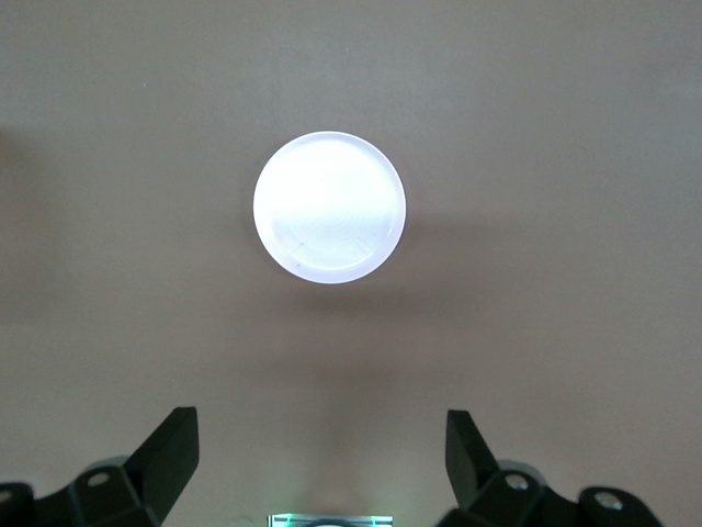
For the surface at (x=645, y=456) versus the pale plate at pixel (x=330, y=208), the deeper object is the surface at (x=645, y=456).
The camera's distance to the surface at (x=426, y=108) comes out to 19.8 inches.
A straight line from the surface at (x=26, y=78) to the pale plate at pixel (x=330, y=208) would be 15.2 inches long.
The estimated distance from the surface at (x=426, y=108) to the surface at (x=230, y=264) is 12.3 inches.
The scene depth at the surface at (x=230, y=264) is 21.7 inches.
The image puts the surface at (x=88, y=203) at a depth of 20.9 inches.
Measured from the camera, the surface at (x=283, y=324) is 22.5 inches away.
